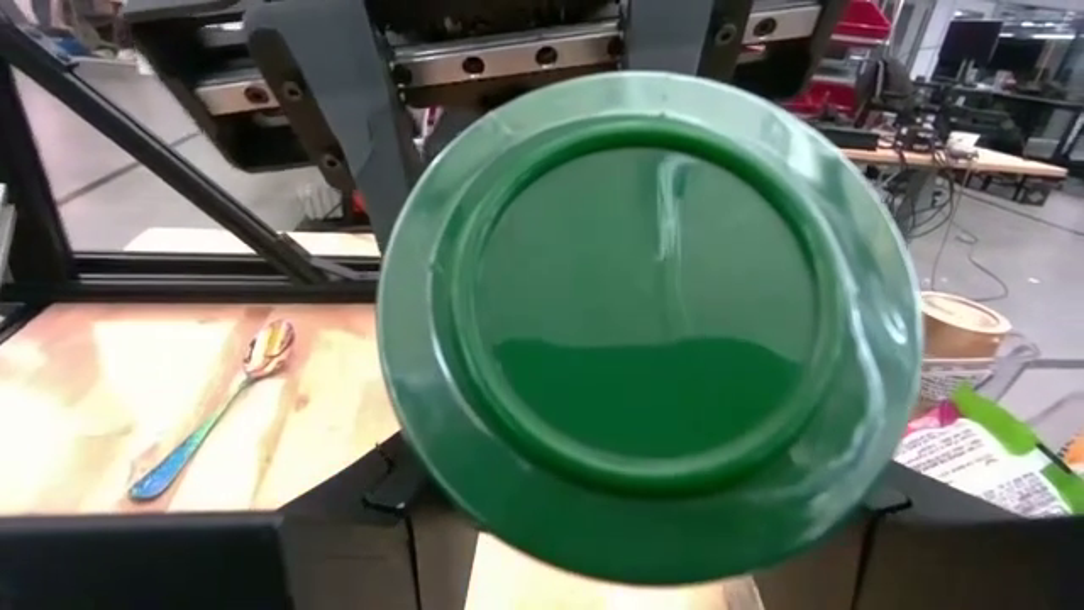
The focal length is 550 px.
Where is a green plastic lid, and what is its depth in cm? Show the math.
Pixel: (652, 338)
Opposite edges: (385, 366), (915, 290)
Span in the image = sqrt((915 - 385)**2 + (366 - 290)**2) = 535 px
Physical span ~ 6.1 cm
Depth = focal length * physical span / span in the image = 550 * 6.1 / 535 = 6.3 cm
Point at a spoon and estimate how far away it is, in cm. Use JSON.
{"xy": [273, 341], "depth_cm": 48.6}
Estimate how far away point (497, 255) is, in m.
0.063
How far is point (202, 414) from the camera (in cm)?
39.8
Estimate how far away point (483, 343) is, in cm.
6.1
